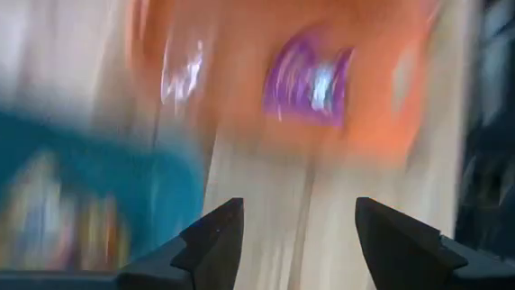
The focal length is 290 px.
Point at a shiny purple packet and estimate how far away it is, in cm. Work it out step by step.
Pixel: (304, 91)
Opposite edges: (302, 115), (314, 36)
Span in pixels = √((314 - 302)² + (115 - 36)²) = 80 px
Physical span ≈ 7.0 cm
Distance = focal length × physical span / span in pixels = 290 × 7.0 / 80 = 25.4 cm
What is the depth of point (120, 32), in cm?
19.8
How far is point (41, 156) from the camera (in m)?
0.176
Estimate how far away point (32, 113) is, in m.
0.175
